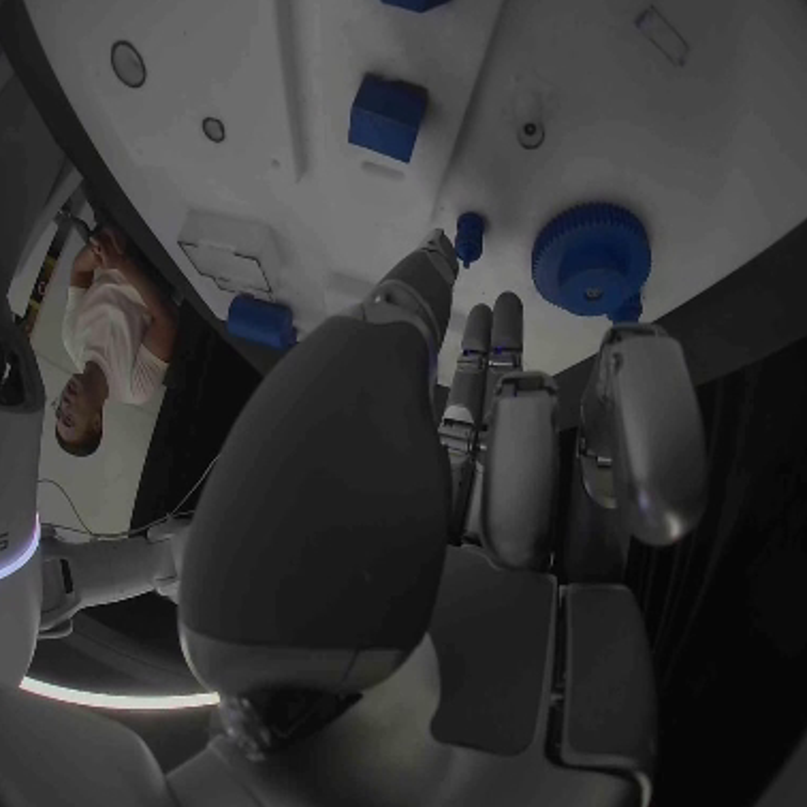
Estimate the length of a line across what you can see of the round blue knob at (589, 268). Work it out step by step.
True span ≈ 4.9 cm
Edges: (580, 314), (603, 201)
Span in pixels = √((603 − 580)² + (314 − 201)²) = 115 px
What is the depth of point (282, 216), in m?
0.157
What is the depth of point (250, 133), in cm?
10.0
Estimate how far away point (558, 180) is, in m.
0.102
